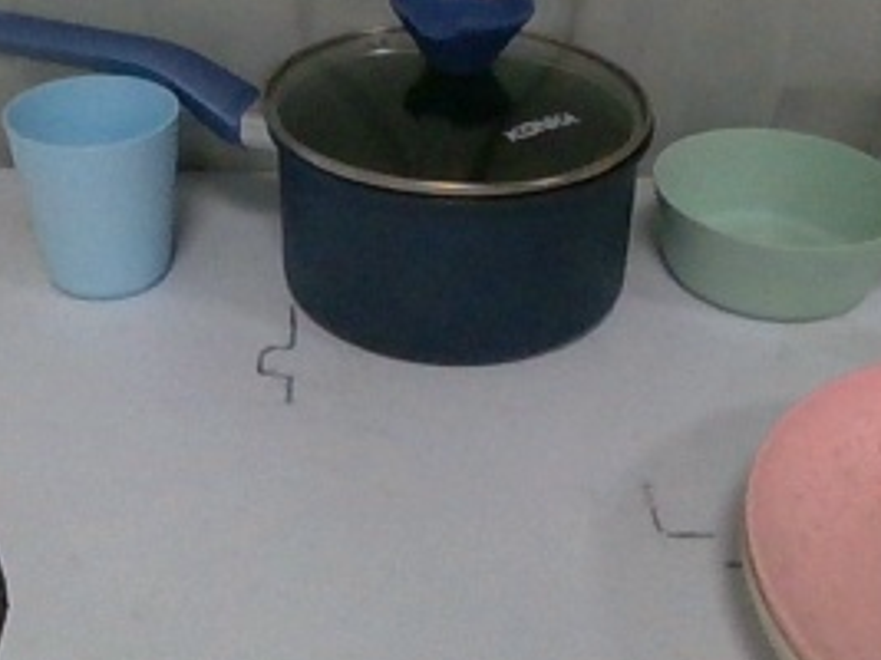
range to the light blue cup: 56.2 cm
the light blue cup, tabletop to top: 8.3 cm
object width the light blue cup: 6.5 cm
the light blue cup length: 10.3 cm
